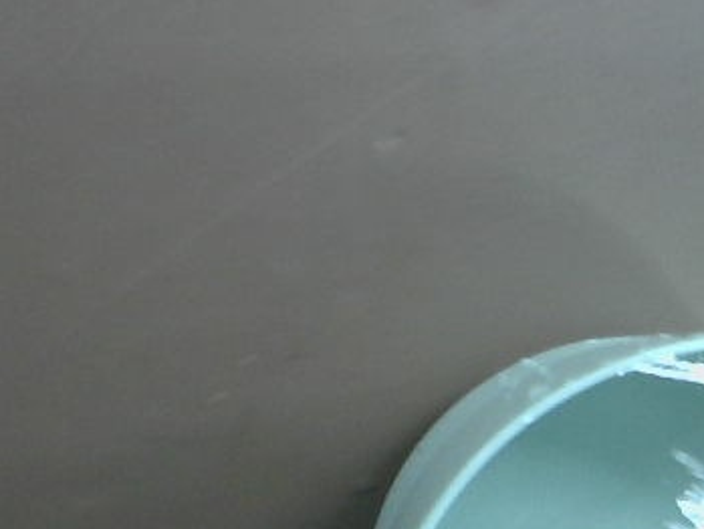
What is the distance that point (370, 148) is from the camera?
0.576 ft

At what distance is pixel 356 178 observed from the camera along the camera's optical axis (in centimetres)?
17.6

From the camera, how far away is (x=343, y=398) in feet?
0.603

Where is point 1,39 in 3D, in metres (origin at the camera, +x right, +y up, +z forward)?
(-0.063, 0.040, 0.163)

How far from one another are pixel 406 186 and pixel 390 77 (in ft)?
0.068

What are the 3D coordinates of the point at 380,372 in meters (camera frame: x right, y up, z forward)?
(0.005, -0.021, 0.184)

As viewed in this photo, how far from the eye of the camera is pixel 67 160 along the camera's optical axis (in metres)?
0.169

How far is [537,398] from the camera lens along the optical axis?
0.171 meters

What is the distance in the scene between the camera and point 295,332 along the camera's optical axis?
0.591 feet

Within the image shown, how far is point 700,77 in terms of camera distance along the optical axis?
182 millimetres

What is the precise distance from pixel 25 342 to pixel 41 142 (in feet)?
0.123

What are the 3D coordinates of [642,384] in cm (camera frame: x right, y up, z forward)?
(5.6, -2.3, 18.5)

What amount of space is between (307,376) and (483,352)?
0.034 meters

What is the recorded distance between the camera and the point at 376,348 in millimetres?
183

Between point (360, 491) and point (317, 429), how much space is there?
0.015 metres

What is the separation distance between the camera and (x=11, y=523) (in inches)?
7.06

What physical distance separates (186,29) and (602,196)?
0.279ft

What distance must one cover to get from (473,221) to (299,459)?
0.187 feet
